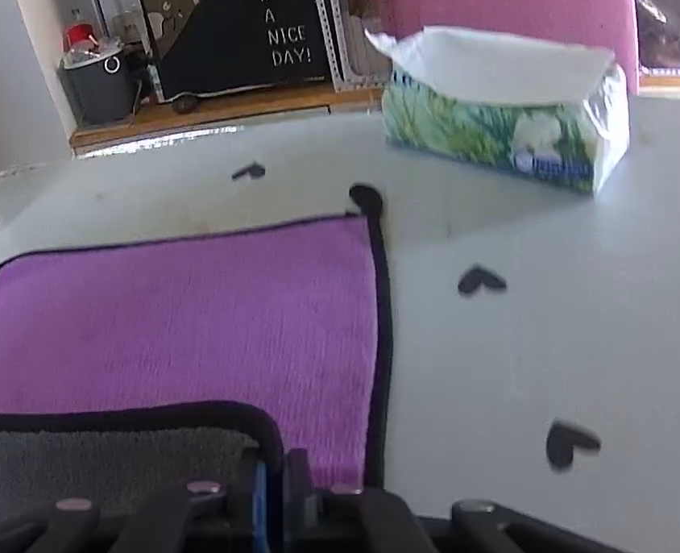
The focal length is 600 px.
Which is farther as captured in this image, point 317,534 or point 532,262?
point 532,262

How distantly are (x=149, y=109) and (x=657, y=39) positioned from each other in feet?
5.967

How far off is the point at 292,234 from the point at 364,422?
15.6cm

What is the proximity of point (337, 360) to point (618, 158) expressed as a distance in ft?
0.861

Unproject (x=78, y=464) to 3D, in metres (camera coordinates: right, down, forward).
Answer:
(-0.077, 0.055, 0.159)

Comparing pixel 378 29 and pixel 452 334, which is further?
pixel 378 29

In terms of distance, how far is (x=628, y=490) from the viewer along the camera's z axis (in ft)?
0.677

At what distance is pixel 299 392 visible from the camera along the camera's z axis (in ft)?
0.880

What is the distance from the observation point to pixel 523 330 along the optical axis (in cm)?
28.5

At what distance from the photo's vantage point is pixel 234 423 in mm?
153

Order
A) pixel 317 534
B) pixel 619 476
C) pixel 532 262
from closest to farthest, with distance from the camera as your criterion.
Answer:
pixel 317 534, pixel 619 476, pixel 532 262

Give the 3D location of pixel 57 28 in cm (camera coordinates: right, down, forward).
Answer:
(-103.5, -95.6, 194.3)

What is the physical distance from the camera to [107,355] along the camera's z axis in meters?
0.305

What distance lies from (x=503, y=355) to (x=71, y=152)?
7.042 feet

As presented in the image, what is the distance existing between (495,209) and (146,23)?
6.102ft

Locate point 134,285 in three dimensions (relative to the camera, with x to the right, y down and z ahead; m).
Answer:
(-0.125, 0.005, 0.353)

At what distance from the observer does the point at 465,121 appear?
38.8cm

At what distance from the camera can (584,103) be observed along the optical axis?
0.333 metres

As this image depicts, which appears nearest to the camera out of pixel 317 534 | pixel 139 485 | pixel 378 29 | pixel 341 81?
pixel 317 534

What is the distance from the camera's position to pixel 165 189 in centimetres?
46.3

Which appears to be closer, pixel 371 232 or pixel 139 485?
pixel 139 485

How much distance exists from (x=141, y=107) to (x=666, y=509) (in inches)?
87.23

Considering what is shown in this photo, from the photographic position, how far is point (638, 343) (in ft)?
0.872
